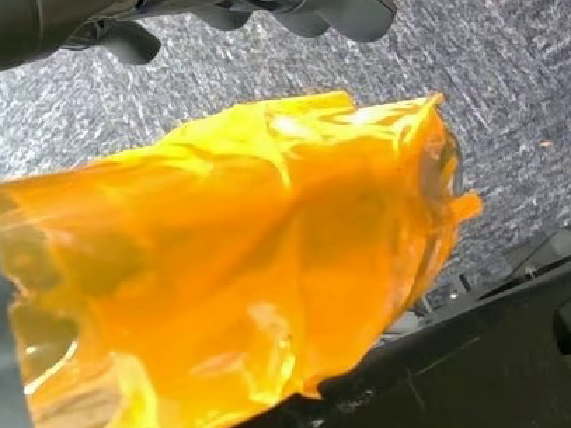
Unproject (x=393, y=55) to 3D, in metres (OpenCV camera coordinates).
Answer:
(0.091, -0.136, 0.518)

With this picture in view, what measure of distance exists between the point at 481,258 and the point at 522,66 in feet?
0.495

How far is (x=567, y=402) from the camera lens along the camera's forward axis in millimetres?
149

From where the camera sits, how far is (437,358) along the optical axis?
0.136 meters

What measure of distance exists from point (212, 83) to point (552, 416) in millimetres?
508

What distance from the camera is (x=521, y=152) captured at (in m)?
0.475

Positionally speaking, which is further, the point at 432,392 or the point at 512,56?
the point at 512,56

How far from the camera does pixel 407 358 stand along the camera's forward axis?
13.4 cm

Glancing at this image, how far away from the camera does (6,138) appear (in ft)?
2.523

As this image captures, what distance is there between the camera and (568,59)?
0.460 meters

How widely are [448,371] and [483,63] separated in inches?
15.79

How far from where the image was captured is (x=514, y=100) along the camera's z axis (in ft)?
1.564

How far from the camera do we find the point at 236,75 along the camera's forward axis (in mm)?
588

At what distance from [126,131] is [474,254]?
0.385 metres

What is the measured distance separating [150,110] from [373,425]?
1.861 feet

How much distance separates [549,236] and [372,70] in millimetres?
193

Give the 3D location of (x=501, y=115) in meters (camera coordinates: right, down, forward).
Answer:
(0.165, -0.077, 0.481)

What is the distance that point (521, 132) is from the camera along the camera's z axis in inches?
18.70

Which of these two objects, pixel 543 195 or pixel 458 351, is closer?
pixel 458 351

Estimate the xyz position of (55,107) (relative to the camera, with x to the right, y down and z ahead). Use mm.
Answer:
(-287, -132, 721)
